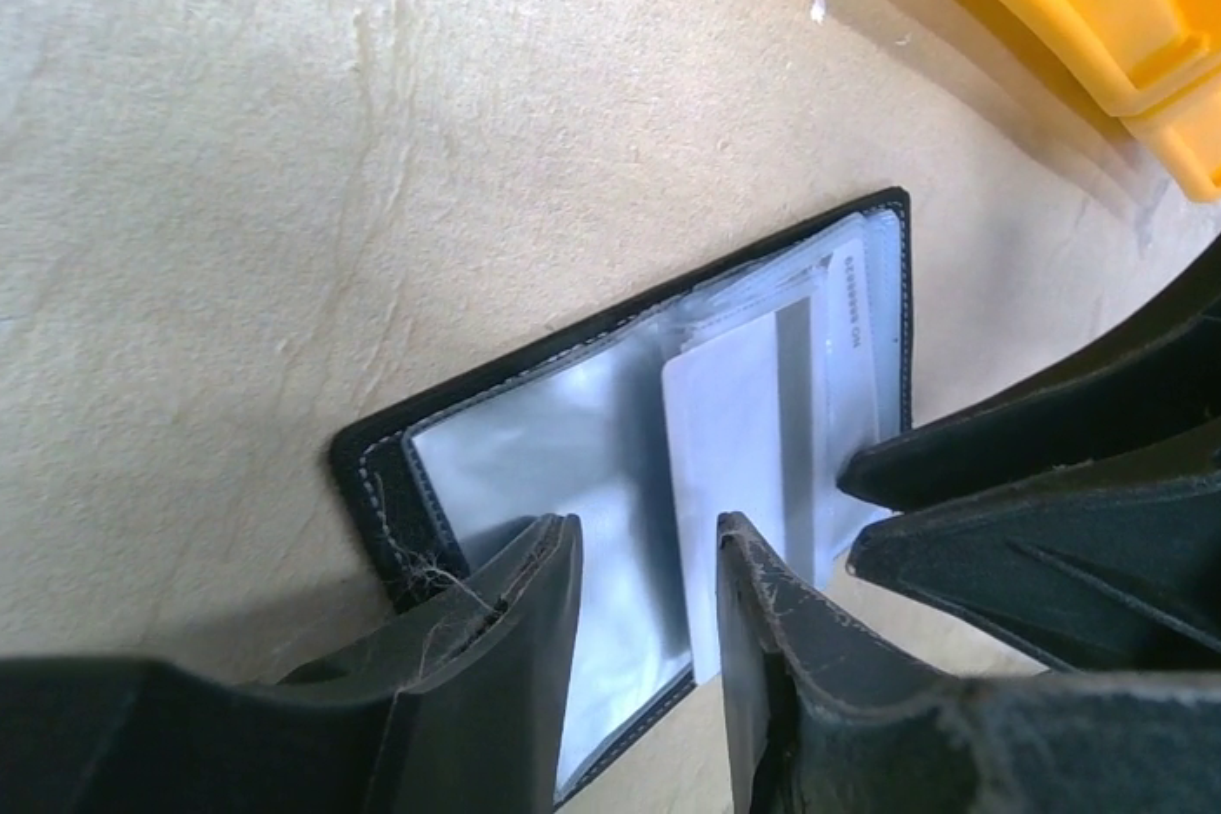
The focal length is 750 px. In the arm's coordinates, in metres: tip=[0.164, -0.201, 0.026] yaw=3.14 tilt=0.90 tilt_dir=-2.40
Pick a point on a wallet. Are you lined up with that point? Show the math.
Wallet: at (691, 409)
Where the gripper would land, going straight down: (600, 507)
Error right in the image ≈ 0.023 m
Error up in the image ≈ 0.018 m
Image right, in the arm's axes = (cos(yaw), sin(yaw)) = (cos(3.14), sin(3.14)) = (-1.000, 0.002)
Image up, in the arm's axes = (-sin(yaw), cos(yaw)) = (-0.002, -1.000)
Move = error right × image right + error up × image up = 0.023 × (-1.000, 0.002) + 0.018 × (-0.002, -1.000) = (-0.023, -0.018) m
Goal = tip + move = (0.164, -0.201) + (-0.023, -0.018) = (0.141, -0.219) m
Length of the move = √((-0.023)² + (-0.018)²) = 0.029 m
Lined up (within 0.02 m)? 0.029 ≥ 0.02, so no
